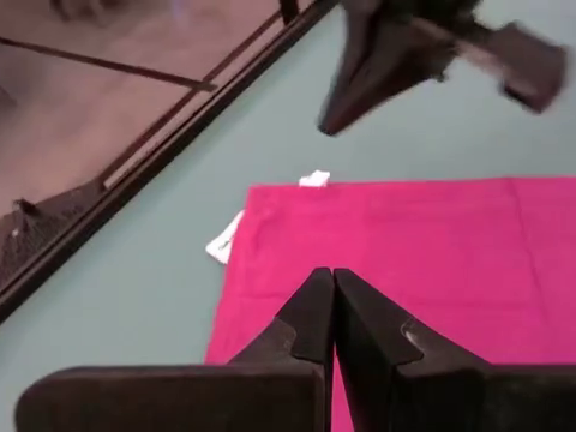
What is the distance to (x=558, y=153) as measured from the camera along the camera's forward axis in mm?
329

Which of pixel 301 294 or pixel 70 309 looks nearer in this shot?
pixel 301 294

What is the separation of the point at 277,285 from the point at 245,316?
1.38 inches

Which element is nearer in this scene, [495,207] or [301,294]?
[301,294]

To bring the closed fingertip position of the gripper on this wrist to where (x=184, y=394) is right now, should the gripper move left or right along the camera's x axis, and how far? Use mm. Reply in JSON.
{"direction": "left", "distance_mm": 22}

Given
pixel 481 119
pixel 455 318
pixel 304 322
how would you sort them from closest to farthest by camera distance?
pixel 304 322 → pixel 455 318 → pixel 481 119

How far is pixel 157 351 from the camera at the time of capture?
30.0cm

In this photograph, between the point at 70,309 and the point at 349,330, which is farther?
the point at 70,309

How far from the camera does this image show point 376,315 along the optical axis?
2.96 inches

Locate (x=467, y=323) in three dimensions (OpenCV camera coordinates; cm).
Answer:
(12.2, 7.3, 25.9)

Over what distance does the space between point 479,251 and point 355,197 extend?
11.2 cm

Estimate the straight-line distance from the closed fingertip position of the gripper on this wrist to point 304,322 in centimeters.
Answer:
3.8

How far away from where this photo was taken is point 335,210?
347mm

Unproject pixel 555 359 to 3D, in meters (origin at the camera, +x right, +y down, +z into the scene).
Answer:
(0.164, 0.088, 0.233)

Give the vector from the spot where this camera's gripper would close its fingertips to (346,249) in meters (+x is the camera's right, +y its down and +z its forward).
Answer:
(0.036, 0.007, 0.209)

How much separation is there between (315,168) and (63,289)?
0.868 feet

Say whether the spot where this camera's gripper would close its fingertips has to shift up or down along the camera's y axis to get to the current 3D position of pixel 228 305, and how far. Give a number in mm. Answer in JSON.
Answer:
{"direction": "down", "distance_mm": 51}

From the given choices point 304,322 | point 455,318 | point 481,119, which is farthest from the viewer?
point 481,119

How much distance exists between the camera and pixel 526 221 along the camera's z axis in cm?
29.4

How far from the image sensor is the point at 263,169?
1.329 ft

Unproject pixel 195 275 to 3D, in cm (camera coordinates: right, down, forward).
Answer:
(-8.1, 5.2, 34.0)

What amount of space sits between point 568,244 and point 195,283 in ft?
0.957

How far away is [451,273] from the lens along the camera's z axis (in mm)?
284

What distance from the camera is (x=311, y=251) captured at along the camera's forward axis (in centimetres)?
32.5

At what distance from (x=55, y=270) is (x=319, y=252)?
25.9 centimetres

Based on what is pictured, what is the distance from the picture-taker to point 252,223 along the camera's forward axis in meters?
0.358

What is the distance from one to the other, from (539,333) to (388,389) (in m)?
0.242
